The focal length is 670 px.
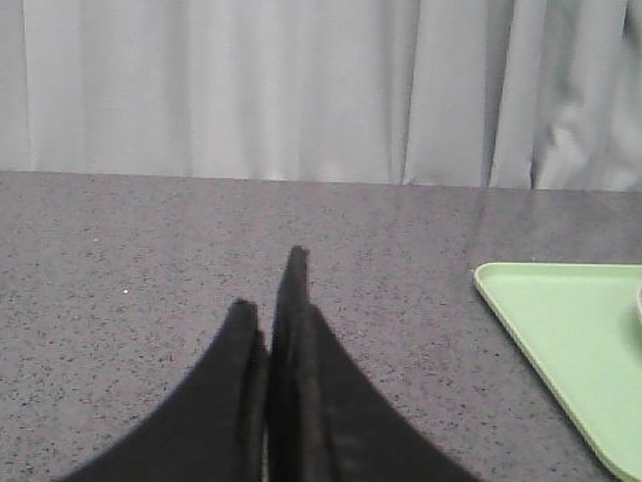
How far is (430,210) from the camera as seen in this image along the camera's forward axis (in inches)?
30.04

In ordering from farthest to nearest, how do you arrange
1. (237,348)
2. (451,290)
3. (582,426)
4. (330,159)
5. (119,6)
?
(330,159) > (119,6) > (451,290) > (582,426) > (237,348)

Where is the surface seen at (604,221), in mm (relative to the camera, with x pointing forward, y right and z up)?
(776, 316, 23)

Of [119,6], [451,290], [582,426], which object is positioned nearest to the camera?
[582,426]

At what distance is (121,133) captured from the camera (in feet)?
2.501

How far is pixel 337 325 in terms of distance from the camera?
518 millimetres

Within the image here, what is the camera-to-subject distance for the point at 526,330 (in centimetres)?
53.1

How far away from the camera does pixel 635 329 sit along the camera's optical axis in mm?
551

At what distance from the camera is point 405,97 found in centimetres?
78.9

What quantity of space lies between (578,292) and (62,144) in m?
0.565

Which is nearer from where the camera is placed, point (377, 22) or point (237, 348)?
point (237, 348)

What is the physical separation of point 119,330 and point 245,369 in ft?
1.360

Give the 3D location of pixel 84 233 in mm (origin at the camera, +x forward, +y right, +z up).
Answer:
(629, -225, 7)

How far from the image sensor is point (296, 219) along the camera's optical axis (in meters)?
0.706

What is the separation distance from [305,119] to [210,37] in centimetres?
14.6

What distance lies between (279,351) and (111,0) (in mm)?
678

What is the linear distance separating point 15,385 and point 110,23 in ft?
1.431

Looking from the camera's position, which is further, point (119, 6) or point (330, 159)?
point (330, 159)

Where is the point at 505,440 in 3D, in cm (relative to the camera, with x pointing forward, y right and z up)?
(41.9, 11.0, -11.8)

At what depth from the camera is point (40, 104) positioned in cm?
73.4

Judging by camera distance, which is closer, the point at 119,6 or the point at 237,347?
the point at 237,347

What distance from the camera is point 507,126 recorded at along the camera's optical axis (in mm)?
819

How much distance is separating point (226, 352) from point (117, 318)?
0.424m
